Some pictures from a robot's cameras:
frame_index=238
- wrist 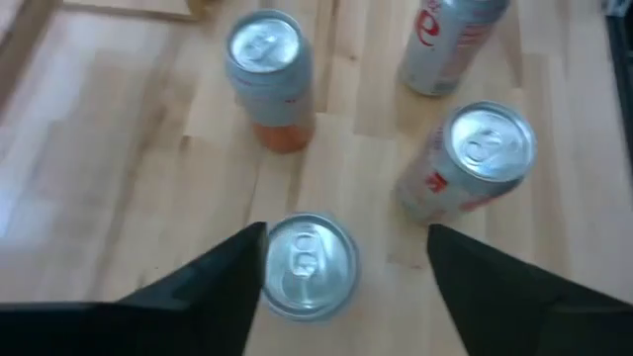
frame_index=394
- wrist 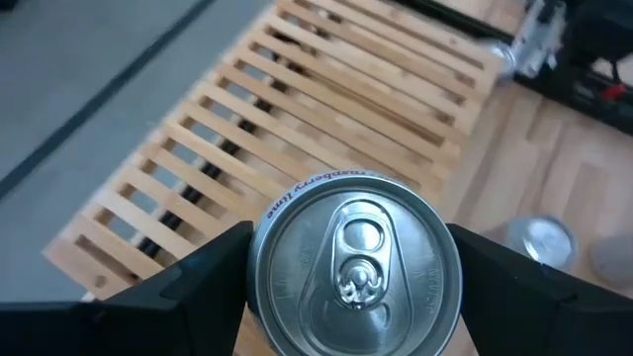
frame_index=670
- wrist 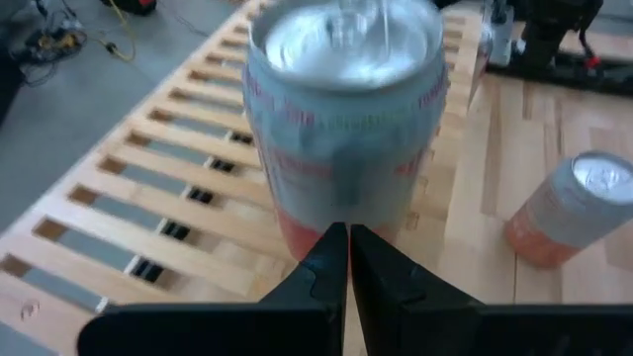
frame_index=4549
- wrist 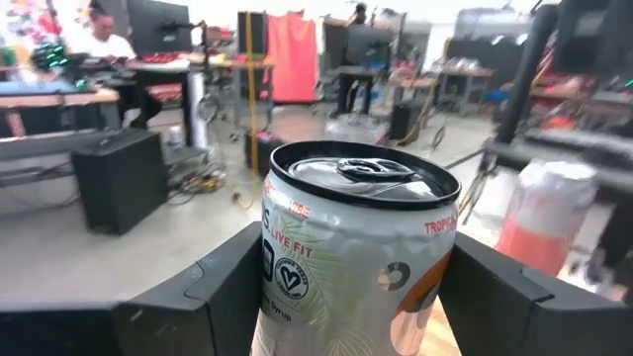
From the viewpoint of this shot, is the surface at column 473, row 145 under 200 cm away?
No.
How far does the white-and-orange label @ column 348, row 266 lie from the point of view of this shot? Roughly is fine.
Approx. 7 cm.
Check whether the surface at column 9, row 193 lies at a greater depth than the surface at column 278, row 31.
No.
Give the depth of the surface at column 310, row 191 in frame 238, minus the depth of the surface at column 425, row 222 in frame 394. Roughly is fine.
22 cm.
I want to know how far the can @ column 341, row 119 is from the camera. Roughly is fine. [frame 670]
Approx. 9 cm.
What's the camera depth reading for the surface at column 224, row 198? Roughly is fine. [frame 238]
Approx. 31 cm.
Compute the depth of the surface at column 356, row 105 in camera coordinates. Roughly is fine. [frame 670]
Approx. 8 cm.
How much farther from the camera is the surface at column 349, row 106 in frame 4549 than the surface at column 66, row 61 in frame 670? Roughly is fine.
278 cm.
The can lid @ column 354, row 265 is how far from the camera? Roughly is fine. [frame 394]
Approx. 9 cm.
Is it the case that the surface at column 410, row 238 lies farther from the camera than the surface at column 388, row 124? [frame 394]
No.
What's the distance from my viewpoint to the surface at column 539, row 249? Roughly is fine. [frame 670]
Approx. 31 cm.
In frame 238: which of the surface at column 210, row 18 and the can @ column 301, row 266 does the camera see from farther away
The surface at column 210, row 18.
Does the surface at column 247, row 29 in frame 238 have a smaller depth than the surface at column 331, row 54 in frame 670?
No.
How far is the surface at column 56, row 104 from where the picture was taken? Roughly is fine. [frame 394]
Approx. 148 cm.
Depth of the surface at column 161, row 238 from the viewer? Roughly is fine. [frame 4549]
Approx. 211 cm.
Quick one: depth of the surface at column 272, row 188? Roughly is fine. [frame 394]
Approx. 28 cm.
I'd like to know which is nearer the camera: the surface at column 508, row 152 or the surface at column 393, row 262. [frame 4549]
The surface at column 393, row 262.
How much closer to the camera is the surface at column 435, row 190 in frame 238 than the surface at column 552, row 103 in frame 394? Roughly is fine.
30 cm.
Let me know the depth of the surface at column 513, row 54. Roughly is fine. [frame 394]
Approx. 51 cm.
